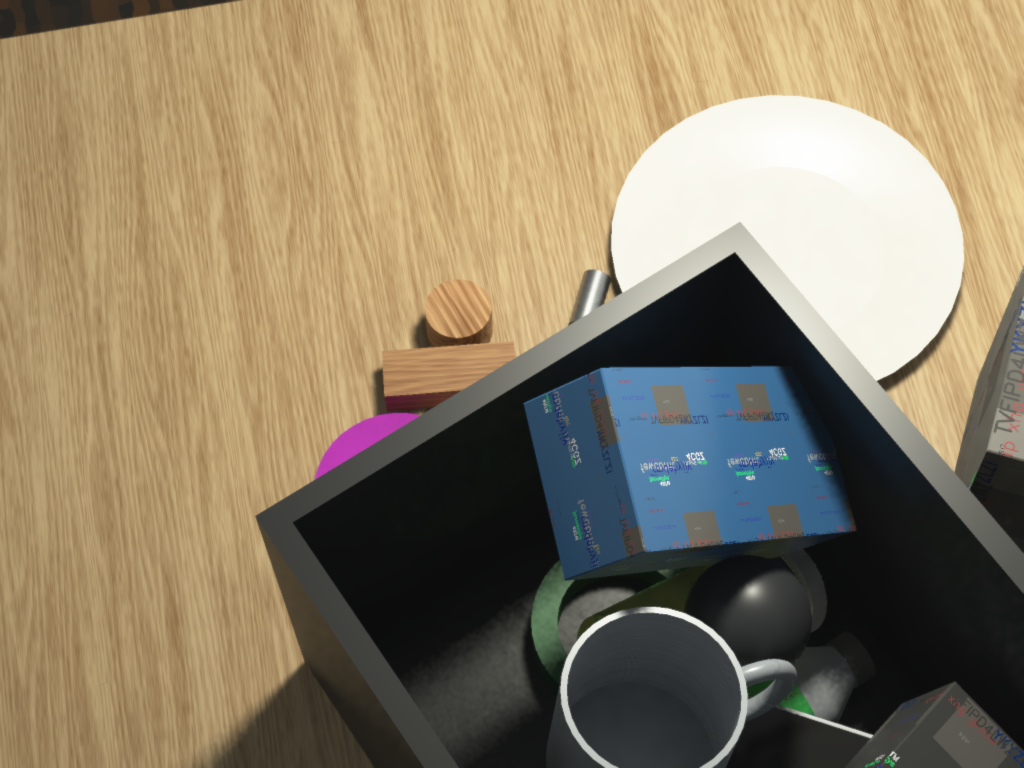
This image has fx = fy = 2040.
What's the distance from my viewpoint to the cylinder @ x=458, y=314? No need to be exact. 1.3 m
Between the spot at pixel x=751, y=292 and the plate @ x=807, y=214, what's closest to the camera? The spot at pixel x=751, y=292
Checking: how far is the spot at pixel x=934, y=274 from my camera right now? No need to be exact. 1.3 m
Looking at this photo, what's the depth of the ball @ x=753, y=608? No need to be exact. 1.0 m
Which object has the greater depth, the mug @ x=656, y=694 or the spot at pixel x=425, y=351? The spot at pixel x=425, y=351
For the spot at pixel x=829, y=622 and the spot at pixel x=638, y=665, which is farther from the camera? The spot at pixel x=829, y=622
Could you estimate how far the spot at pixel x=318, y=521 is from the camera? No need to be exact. 1.0 m
